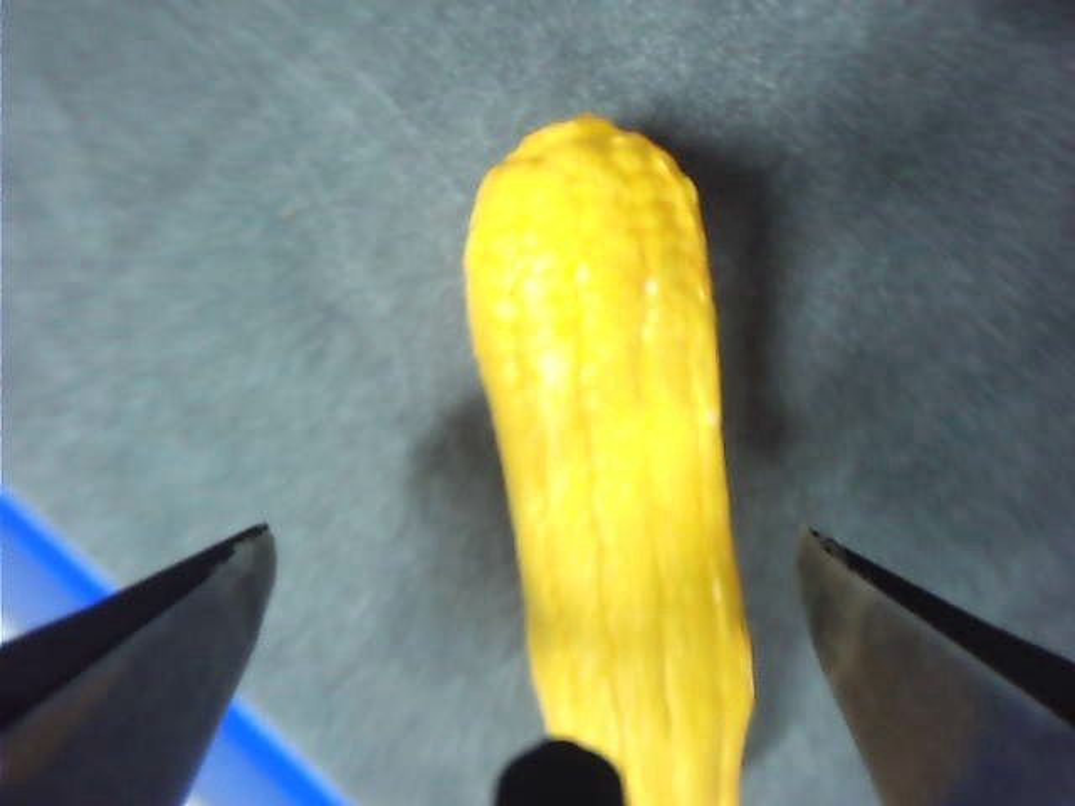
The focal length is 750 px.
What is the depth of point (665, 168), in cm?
12.0
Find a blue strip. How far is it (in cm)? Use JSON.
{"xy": [271, 739], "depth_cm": 17.7}
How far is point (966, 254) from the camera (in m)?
0.145
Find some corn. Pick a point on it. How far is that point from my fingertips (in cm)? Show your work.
Where the fingertips would meet: at (556, 582), depth ~ 12.3 cm
Corn: at (613, 455), depth ~ 11.6 cm
Forward = object depth - fingertip depth = 11.6 - 12.3 = -0.7 cm
Right of the fingertips ~ 0.9 cm
Down from the fingertips ~ -2.1 cm
Straight-line distance = sqrt(forward**2 + right**2 + down**2) = sqrt((-0.7)**2 + 0.9**2 + (-2.1)**2) = 2.4 cm
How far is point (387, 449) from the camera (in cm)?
16.4
